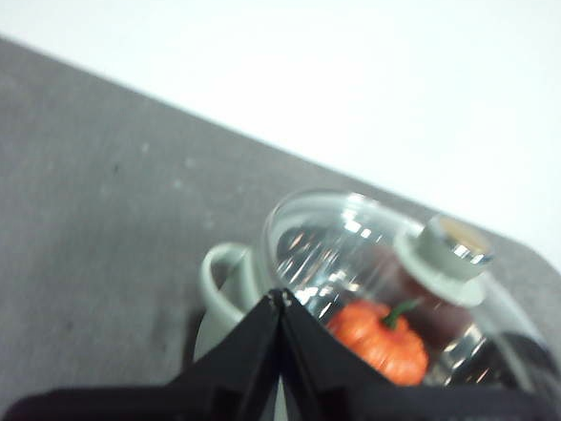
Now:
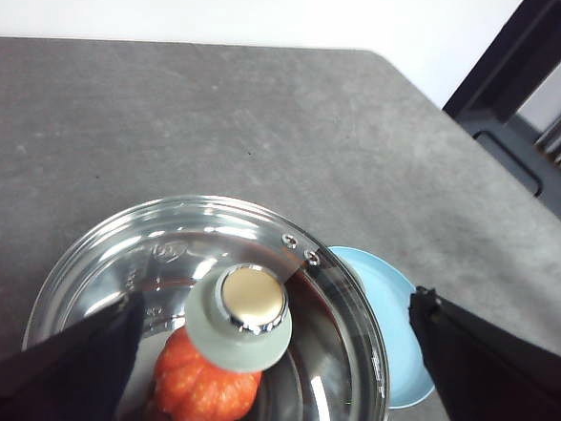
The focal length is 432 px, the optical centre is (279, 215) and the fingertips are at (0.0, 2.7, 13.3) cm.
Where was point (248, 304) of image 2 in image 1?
[465, 239]
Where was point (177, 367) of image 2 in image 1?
[351, 319]
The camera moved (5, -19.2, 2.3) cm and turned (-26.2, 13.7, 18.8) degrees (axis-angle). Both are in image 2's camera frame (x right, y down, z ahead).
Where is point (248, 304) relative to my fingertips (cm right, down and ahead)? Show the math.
Match in image 1: (465, 239)
Lens distortion: small
Corrected for the turn = (465, 239) rotated by (26.2, -13.7, -18.8) degrees = (330, -9)
Disparity in y = -9 - 304 = -313 px
Pixels from centre = -9 - 215 = -224 px
Depth = (focal length * move down - pixels from centre * move ahead) / disparity = (432 * (-19.2) - (-224) * 2.3) / (-313) = (-8294.4 - (-515.2)) / (-313) = -7779.2 / (-313) = 24.9 cm
Right of the camera = (x - centre x) * depth / focal length = (248 - 279) * 24.9 / 432 = -1.8 cm
Down from the camera = (y - centre y) * depth / focal length = (304 - 215) * 24.9 / 432 = 5.1 cm
Offset = (right, down, depth) - fingertips = (-1.8, 5.1, 24.9) - (0.0, 2.7, 13.3) = (-1.8, 2.4, 11.6) cm
Would closing now pinch that exact spot? no
